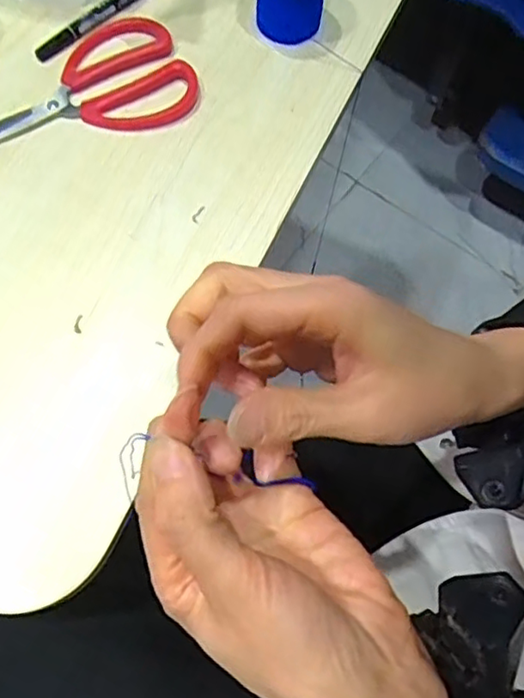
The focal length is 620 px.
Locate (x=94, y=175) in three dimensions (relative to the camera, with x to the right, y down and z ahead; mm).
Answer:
(-113, -117, 425)

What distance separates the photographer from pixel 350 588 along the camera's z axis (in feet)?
0.720

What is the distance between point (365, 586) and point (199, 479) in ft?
0.241

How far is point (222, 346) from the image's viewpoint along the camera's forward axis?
0.221 meters

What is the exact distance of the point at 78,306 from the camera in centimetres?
38.2

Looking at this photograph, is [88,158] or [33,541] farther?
[88,158]

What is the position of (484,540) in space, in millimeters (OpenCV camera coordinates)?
(108, 93, 296)

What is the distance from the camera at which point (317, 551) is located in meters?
0.231

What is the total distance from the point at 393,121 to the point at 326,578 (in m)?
0.945

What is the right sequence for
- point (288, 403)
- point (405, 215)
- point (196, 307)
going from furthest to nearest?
point (405, 215)
point (196, 307)
point (288, 403)

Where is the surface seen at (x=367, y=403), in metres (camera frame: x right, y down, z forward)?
(0.038, 0.019, 0.222)

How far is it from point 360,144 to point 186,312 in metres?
0.874

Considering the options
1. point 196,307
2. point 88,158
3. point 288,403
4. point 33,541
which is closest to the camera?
point 288,403

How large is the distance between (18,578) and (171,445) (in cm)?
17.3

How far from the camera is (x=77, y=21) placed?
45.9 centimetres

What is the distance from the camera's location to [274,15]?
0.451m

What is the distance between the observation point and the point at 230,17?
48.6 cm

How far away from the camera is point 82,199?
0.418m

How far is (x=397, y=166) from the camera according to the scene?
104.0 cm

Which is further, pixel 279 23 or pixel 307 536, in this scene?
pixel 279 23

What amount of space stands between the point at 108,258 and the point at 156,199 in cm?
5.3

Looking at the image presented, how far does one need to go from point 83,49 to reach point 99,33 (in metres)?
0.017

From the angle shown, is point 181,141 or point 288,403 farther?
point 181,141
